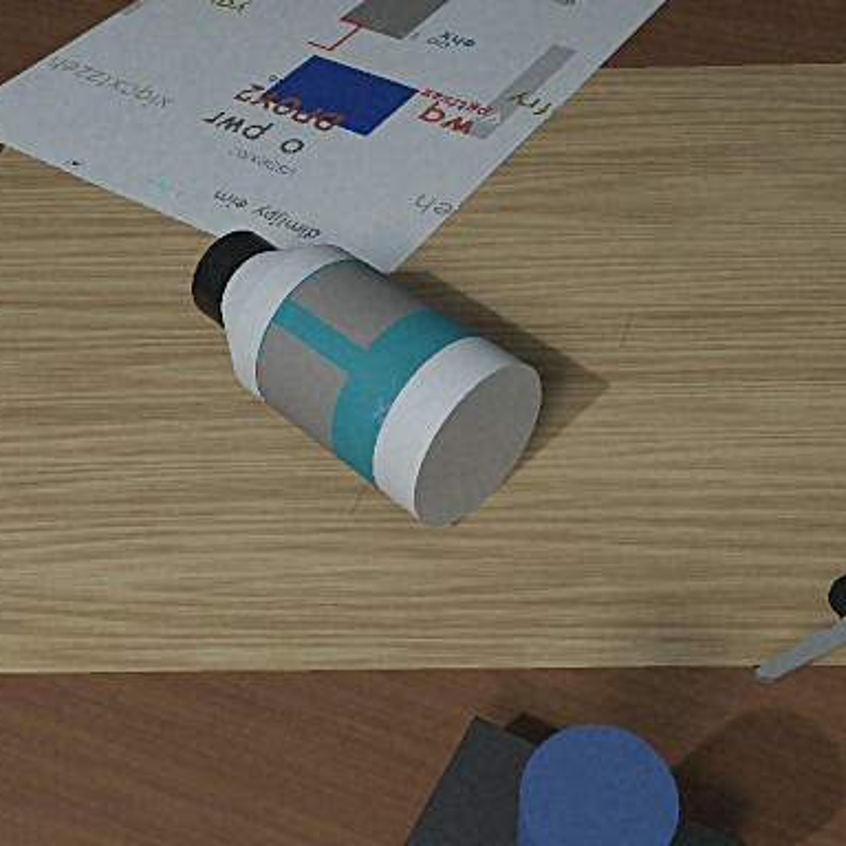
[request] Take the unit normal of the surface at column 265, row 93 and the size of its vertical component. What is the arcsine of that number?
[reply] 90 degrees.
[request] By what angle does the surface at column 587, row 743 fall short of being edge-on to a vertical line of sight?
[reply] 90 degrees.
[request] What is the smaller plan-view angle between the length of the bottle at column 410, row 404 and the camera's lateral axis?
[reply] 44 degrees.
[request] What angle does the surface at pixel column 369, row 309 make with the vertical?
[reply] 90 degrees.
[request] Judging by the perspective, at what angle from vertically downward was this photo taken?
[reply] 41 degrees.
